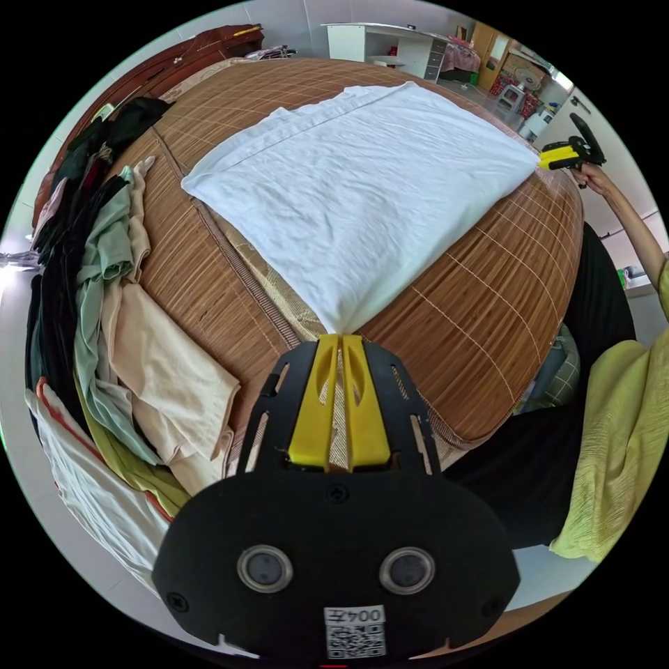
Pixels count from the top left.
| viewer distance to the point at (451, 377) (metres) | 0.163 |
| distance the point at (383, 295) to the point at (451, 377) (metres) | 0.100 |
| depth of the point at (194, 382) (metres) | 0.194 |
